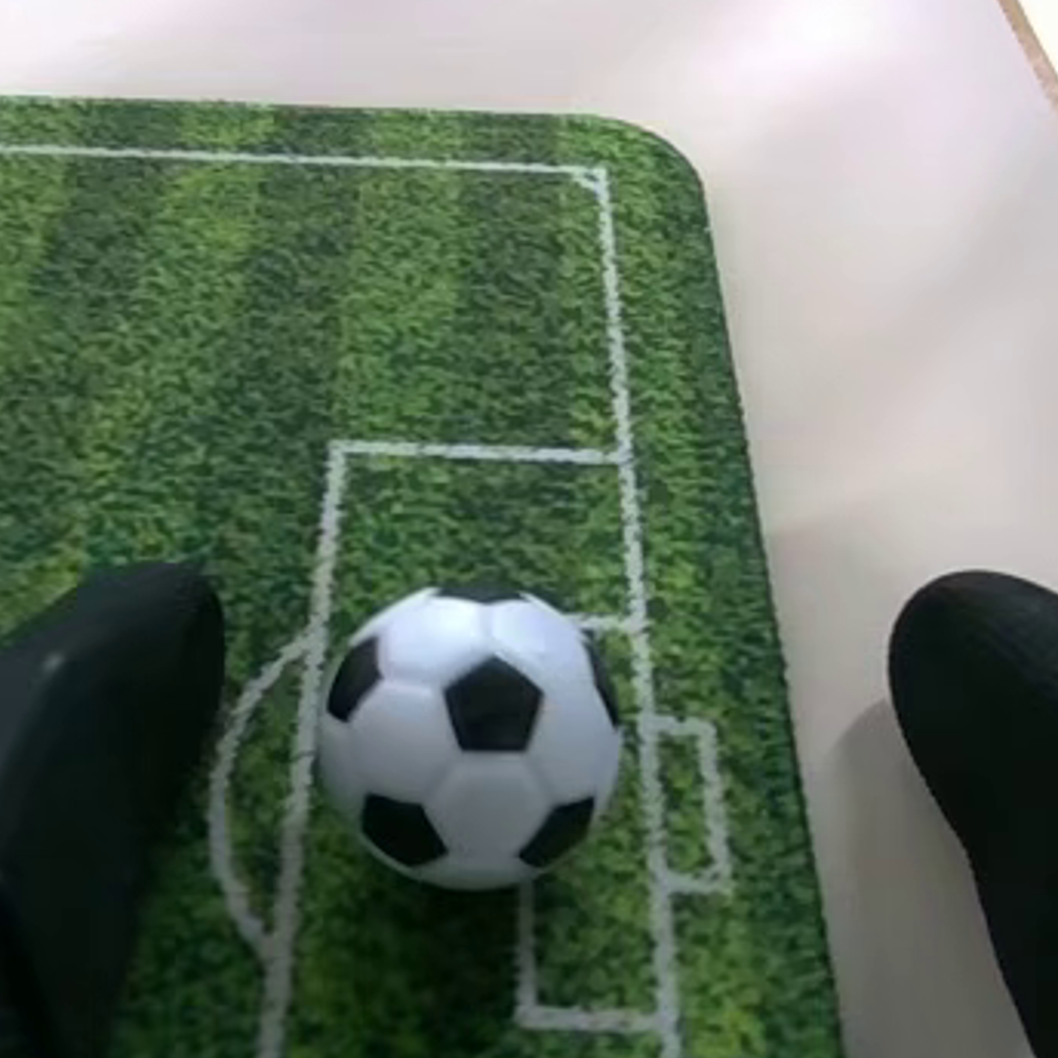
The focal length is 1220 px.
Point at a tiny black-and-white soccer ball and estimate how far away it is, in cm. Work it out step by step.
Pixel: (465, 715)
Endpoints: (470, 588), (470, 887)
Apparent size = 887 - 588 = 299 px
Actual size ≈ 2.2 cm
Depth = focal length × actual size / apparent size = 1220 × 2.2 / 299 = 9.0 cm
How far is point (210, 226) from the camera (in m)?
0.148
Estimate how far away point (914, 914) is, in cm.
10.0
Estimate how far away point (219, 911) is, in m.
0.096
